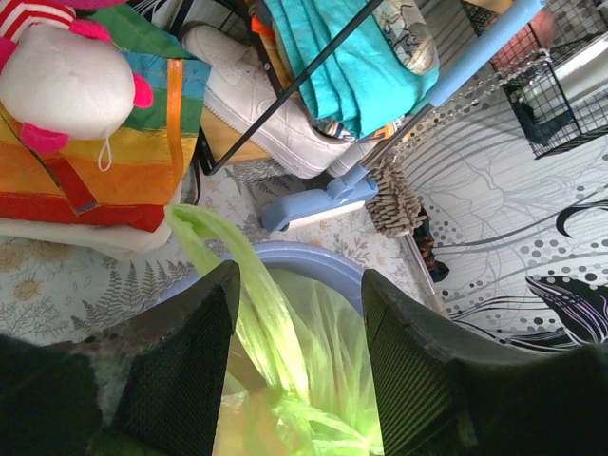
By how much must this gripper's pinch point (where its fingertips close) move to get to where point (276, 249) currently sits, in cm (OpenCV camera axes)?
(-1.6, -0.5, 9.7)

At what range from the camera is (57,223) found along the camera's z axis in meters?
0.383

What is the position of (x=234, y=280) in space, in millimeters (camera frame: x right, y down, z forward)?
(-26, 17, 139)

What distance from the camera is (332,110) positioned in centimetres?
40.1

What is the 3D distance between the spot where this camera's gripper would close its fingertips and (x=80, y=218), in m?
0.337

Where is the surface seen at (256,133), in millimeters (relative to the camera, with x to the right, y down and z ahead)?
(-72, -155, 566)

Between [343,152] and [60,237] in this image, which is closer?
[60,237]

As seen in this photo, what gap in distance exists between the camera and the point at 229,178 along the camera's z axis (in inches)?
22.97

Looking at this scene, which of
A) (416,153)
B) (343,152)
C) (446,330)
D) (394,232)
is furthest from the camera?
(416,153)

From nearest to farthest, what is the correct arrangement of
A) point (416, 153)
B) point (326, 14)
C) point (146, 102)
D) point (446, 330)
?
1. point (446, 330)
2. point (326, 14)
3. point (146, 102)
4. point (416, 153)

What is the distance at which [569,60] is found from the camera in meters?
0.482

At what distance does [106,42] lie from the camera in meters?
0.417

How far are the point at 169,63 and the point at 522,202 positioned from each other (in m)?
0.661

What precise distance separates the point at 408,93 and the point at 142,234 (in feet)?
1.188

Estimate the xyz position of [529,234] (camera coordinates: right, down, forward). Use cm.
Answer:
(43.7, 0.0, 70.9)

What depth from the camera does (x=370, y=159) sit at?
21.44 inches

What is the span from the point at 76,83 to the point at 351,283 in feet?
1.105

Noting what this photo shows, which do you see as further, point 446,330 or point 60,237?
point 60,237

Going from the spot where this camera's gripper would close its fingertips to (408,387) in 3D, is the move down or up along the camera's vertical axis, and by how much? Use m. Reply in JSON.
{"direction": "down", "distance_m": 0.018}

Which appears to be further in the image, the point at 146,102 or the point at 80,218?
the point at 146,102

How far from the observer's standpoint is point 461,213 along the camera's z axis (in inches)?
31.63

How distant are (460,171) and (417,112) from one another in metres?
0.367

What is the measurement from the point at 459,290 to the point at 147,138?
715 mm

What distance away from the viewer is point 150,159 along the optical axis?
0.459 meters

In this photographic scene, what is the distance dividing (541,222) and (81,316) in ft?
2.490

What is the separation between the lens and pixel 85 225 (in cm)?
39.5

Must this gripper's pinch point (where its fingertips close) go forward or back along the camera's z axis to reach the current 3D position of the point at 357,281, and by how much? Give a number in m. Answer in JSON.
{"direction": "forward", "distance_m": 0.139}
